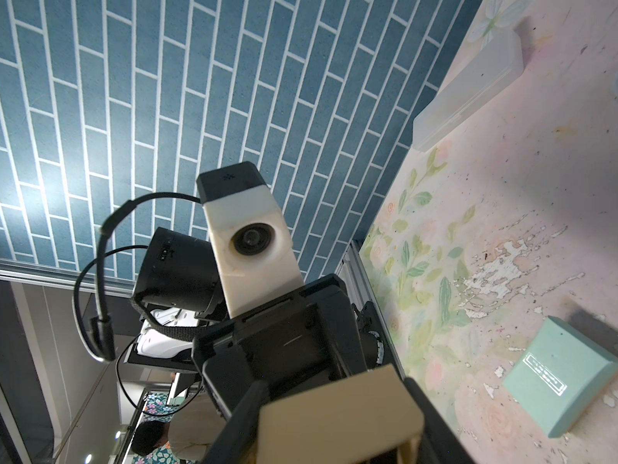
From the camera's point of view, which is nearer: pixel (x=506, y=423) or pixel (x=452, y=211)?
Pixel (x=506, y=423)
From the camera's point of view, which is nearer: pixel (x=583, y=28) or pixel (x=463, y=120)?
Pixel (x=583, y=28)
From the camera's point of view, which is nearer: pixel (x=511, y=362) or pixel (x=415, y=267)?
Pixel (x=511, y=362)
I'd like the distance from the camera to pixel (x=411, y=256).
46.2 cm
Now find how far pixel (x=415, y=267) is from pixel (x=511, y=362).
19.7 cm
